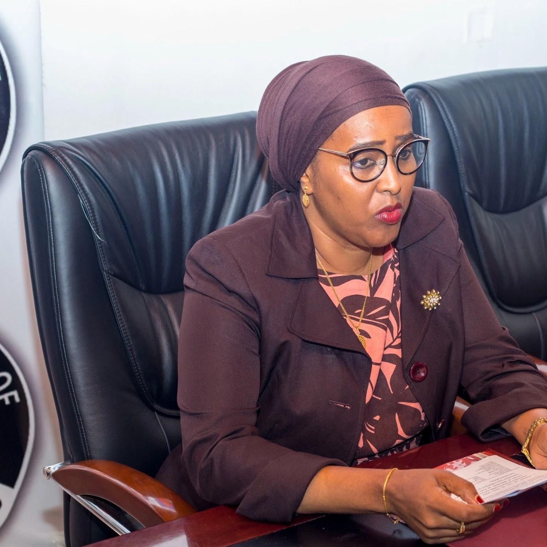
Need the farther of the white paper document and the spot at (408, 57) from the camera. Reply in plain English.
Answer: It's the spot at (408, 57).
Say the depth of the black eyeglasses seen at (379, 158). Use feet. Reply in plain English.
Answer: The camera is 5.3 ft from the black eyeglasses seen at (379, 158).
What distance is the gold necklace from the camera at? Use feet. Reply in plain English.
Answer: 5.6 ft or so.
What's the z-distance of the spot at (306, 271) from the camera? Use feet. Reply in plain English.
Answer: 5.5 ft.
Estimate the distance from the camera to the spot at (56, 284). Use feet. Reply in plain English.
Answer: The camera is 5.6 ft from the spot at (56, 284).
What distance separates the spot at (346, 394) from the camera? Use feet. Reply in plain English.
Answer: About 5.5 ft from the camera.
